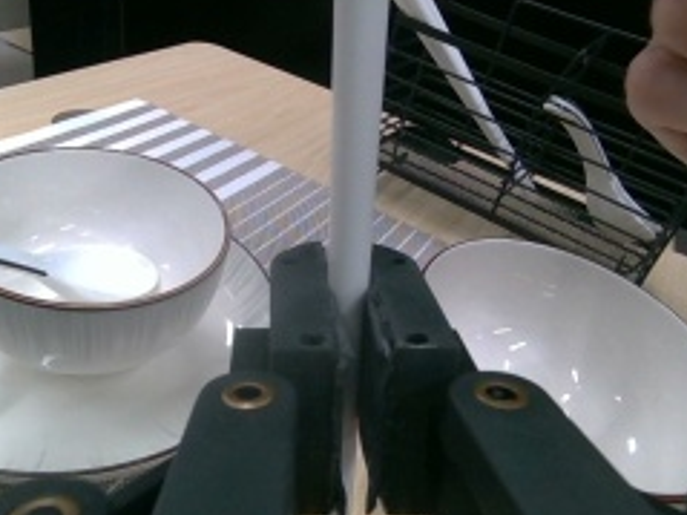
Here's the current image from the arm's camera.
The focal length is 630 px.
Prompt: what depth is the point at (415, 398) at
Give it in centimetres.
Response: 7.9cm

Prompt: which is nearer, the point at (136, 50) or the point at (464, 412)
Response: the point at (464, 412)

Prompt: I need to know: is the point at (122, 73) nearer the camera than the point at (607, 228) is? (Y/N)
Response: N

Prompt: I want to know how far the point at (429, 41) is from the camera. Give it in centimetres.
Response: 41.3cm

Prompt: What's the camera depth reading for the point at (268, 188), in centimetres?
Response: 44.3cm

